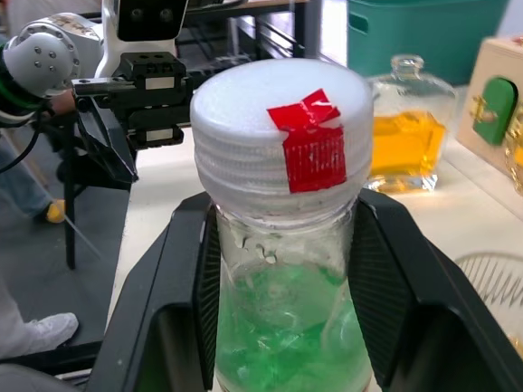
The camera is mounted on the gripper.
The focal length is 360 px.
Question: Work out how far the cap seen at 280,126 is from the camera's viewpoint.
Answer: Measured from the camera, the cap seen at 280,126 is 2.4 inches away.

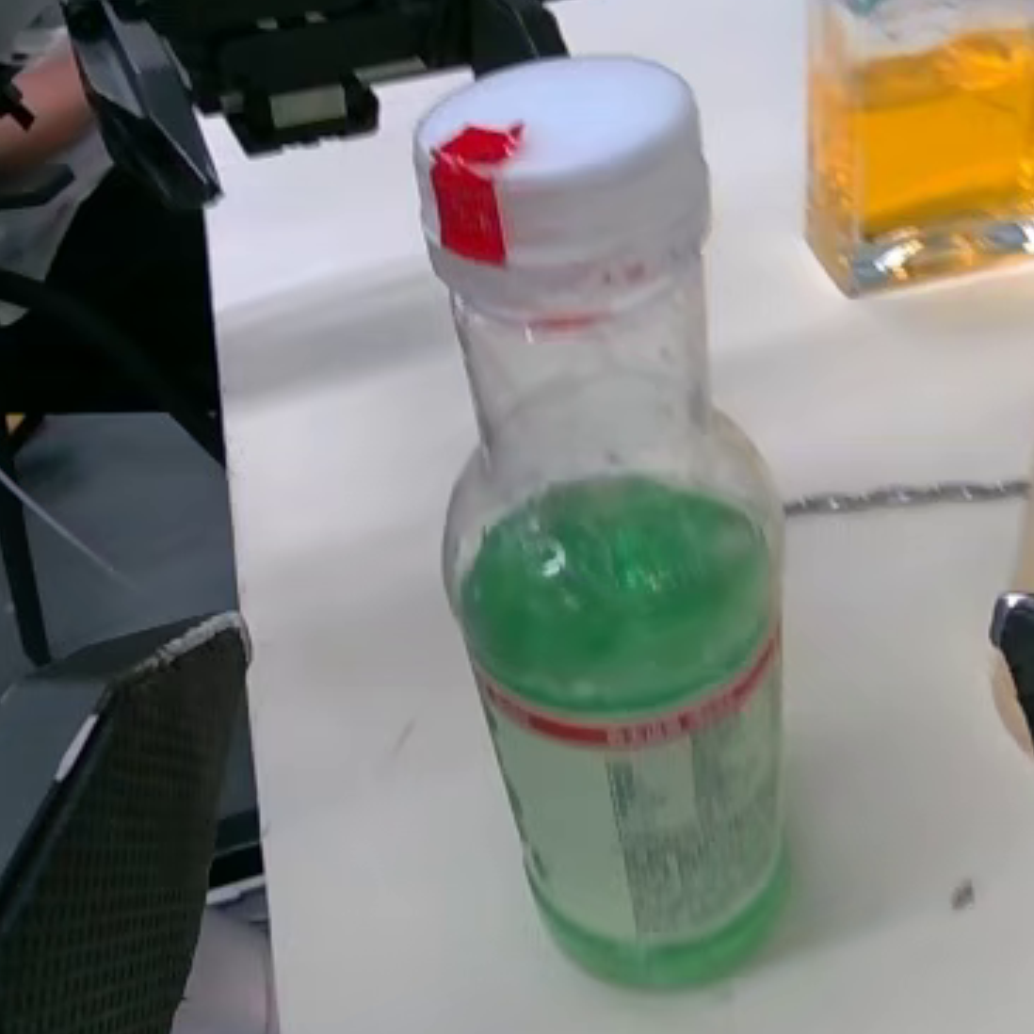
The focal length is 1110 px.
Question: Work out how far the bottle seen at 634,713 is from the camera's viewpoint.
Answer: Measured from the camera, the bottle seen at 634,713 is 7.4 inches away.

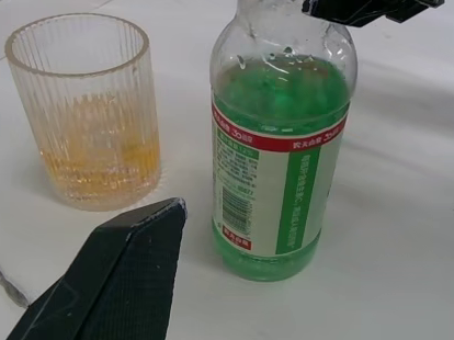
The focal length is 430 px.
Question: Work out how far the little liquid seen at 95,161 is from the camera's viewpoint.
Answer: Measured from the camera, the little liquid seen at 95,161 is 9.5 inches away.

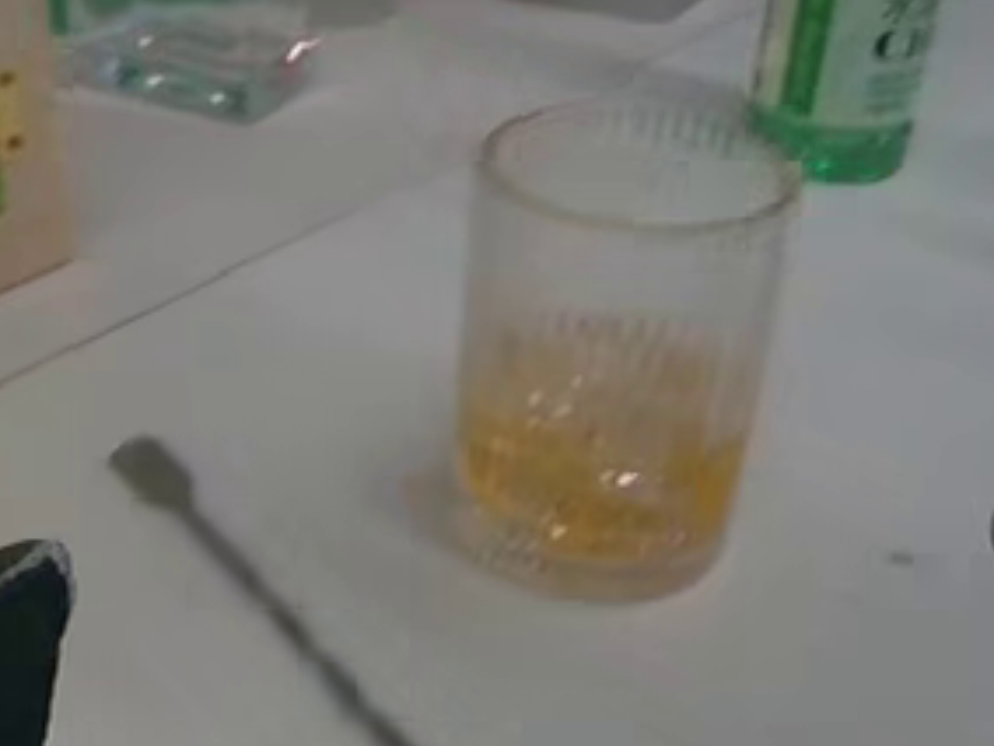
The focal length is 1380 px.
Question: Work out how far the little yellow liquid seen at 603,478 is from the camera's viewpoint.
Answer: Measured from the camera, the little yellow liquid seen at 603,478 is 12.0 inches away.

